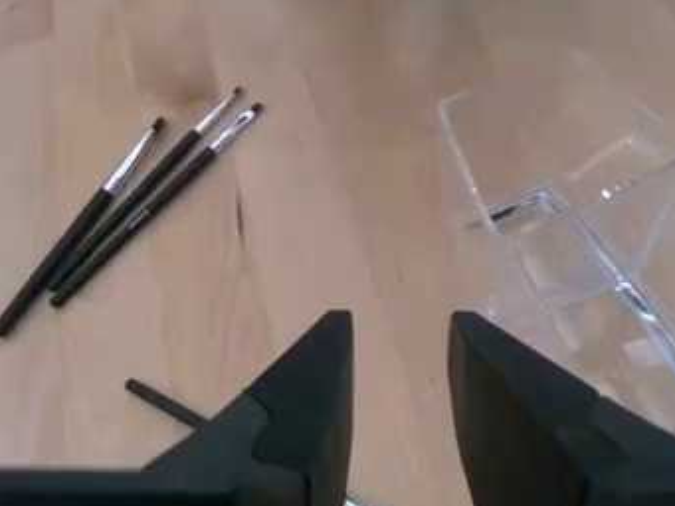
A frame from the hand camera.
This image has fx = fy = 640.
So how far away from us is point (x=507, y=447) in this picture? 7.8 cm
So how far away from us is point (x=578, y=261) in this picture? 26.3 cm
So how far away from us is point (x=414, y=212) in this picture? 28.8 cm
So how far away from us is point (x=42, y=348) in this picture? 28.6 cm
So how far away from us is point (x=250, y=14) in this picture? 37.3 cm
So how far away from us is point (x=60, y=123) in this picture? 35.5 cm
